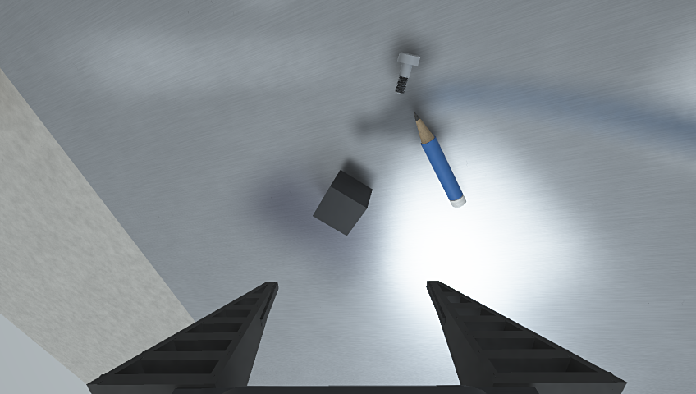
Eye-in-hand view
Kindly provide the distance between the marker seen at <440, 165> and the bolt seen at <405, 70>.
3.1 in
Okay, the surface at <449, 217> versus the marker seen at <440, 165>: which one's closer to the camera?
The marker seen at <440, 165>
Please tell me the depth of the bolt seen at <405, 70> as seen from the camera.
7.2 in
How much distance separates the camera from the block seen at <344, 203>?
8.5 in
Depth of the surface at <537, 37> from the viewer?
6.6 in
